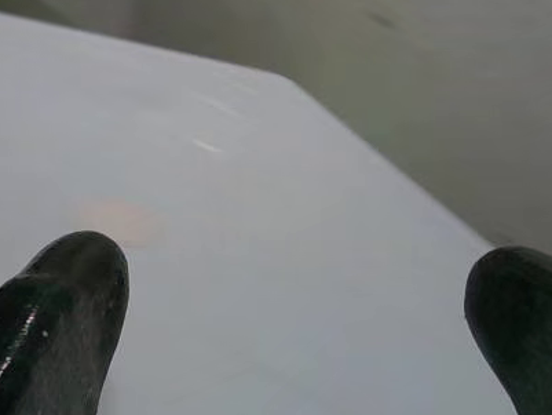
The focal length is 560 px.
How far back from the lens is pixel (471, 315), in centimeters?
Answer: 10.3 centimeters
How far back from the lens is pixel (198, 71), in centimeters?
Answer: 80.6 centimeters
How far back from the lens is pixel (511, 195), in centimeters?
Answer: 85.5 centimeters
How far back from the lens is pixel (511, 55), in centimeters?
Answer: 85.6 centimeters
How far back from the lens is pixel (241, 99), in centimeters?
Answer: 78.2 centimeters
